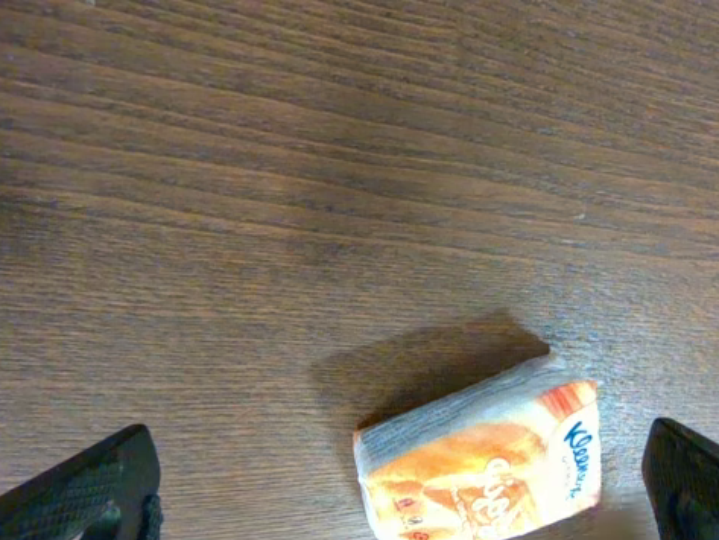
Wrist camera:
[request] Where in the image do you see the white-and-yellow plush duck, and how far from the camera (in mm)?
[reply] I can't answer that: there isn't a white-and-yellow plush duck in the photo.
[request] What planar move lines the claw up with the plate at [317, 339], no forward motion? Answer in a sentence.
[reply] I can't spot any plate.
